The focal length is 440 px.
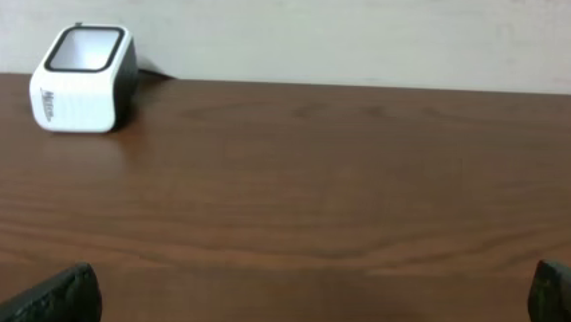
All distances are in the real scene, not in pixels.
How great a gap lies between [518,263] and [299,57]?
379 mm

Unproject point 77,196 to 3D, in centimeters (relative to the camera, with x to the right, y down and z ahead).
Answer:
(-18.4, 3.1, 39.6)

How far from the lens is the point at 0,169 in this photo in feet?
1.405

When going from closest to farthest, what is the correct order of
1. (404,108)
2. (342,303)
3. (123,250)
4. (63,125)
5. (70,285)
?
1. (70,285)
2. (342,303)
3. (123,250)
4. (63,125)
5. (404,108)

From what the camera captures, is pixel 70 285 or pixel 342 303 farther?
pixel 342 303

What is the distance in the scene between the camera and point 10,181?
1.358 ft

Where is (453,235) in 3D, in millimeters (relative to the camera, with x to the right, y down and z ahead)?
(140, 62, 357)

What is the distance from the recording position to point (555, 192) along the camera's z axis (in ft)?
1.342

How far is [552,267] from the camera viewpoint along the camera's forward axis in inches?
3.40

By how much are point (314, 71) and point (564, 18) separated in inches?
13.30

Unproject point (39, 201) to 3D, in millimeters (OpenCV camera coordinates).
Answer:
(-214, 35, 390)

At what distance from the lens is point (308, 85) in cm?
61.4

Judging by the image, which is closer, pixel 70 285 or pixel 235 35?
pixel 70 285

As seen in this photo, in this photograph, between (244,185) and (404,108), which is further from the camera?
(404,108)

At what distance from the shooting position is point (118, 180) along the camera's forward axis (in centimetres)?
41.8

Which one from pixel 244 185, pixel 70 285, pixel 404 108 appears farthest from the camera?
pixel 404 108

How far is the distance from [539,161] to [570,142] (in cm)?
7.2

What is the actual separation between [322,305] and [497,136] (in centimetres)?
32.6

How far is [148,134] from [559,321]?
458 millimetres

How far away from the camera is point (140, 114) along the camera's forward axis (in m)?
0.529

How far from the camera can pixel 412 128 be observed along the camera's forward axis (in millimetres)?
511

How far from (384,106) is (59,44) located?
39.7 cm

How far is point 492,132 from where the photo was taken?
0.508 meters
